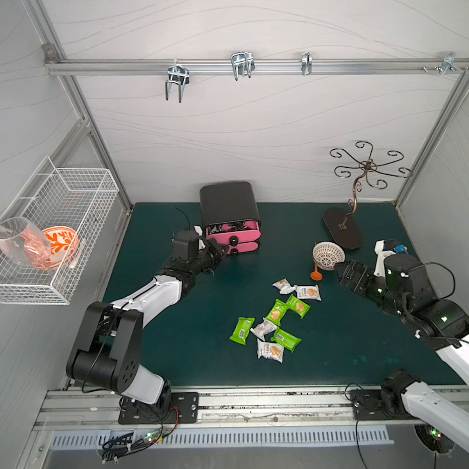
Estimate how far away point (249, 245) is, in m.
1.047
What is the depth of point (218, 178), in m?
1.184
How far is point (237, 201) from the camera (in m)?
1.037
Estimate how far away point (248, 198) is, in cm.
105.9
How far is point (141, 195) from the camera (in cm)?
123.7
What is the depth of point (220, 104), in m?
0.939
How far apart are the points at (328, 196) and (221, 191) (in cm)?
47.1
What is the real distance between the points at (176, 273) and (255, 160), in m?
0.611
